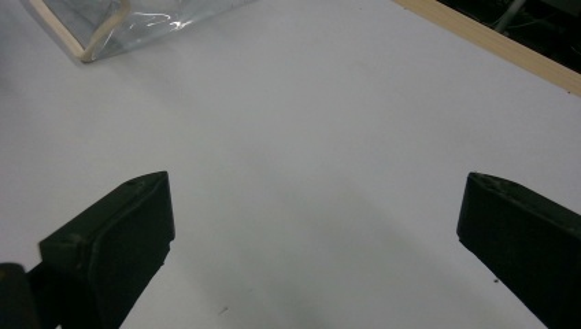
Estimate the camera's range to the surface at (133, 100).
The camera is separated from the surface at (133, 100) by 25.6 cm.
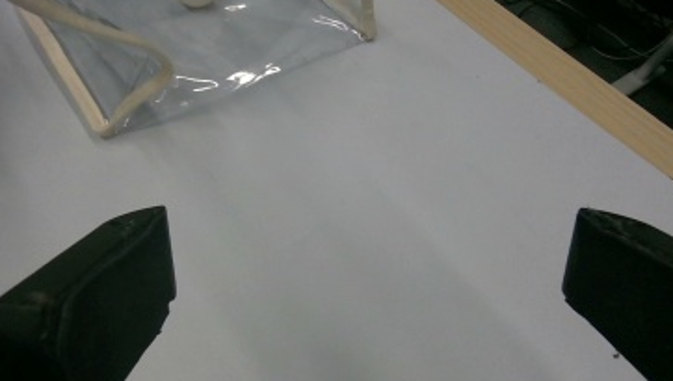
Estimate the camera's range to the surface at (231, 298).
The camera is separated from the surface at (231, 298) by 23.1 cm.
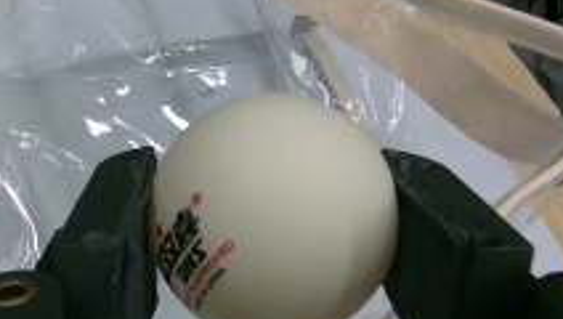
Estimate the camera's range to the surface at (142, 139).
The camera is separated from the surface at (142, 139) by 33.1 cm.
